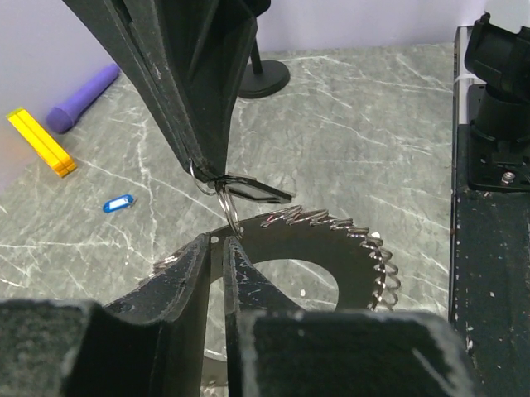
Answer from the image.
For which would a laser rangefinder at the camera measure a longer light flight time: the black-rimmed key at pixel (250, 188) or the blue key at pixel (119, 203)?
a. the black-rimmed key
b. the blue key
b
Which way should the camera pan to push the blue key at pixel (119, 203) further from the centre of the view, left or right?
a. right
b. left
a
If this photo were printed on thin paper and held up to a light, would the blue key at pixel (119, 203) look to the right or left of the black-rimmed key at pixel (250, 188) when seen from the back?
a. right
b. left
a
